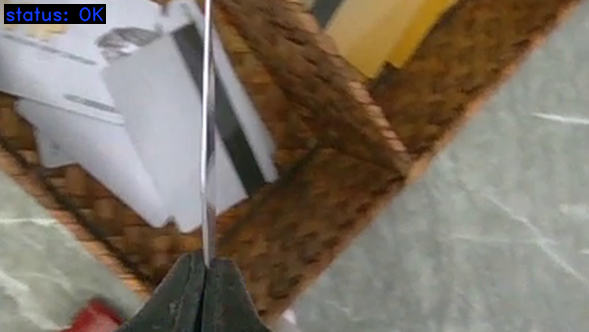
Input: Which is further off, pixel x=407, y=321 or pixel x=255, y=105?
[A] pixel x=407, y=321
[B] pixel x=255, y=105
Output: [A] pixel x=407, y=321
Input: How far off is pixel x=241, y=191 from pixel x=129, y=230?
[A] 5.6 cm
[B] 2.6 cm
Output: [A] 5.6 cm
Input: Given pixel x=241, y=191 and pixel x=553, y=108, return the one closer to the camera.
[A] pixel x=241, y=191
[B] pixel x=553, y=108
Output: [A] pixel x=241, y=191
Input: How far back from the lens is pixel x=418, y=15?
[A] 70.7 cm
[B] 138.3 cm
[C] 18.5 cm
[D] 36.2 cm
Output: [D] 36.2 cm
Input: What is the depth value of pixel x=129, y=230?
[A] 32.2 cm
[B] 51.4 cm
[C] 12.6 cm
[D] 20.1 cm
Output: [A] 32.2 cm
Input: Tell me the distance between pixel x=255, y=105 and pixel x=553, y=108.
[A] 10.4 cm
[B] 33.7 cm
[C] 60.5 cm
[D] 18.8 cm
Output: [D] 18.8 cm
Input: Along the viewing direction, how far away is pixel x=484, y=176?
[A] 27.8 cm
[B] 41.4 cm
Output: [B] 41.4 cm
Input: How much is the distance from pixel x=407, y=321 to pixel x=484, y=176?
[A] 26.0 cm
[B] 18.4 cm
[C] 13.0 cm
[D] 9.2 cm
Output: [D] 9.2 cm
